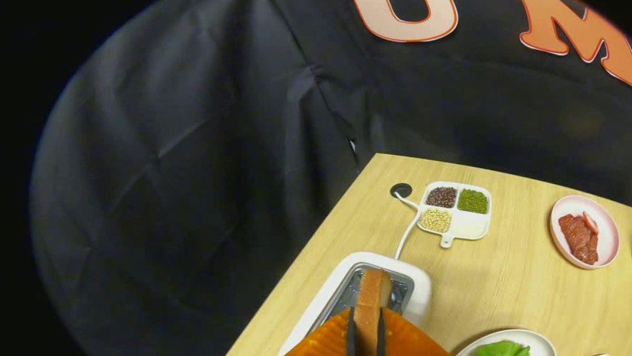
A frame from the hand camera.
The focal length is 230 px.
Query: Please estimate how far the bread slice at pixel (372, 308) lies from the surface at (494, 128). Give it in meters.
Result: 0.661 metres.
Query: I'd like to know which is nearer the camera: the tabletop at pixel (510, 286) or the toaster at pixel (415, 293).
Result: The toaster.
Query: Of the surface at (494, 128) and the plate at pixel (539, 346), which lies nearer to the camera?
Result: The plate at pixel (539, 346).
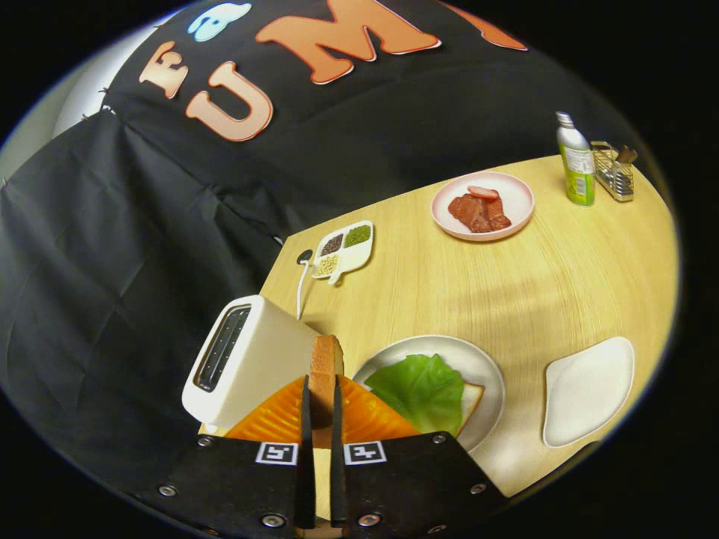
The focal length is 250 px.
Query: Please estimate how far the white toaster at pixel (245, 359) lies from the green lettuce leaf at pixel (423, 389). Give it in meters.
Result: 0.210 metres.
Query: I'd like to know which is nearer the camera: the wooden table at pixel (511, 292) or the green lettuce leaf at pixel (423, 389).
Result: The green lettuce leaf.
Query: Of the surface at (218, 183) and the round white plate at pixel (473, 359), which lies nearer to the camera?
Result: The round white plate at pixel (473, 359).
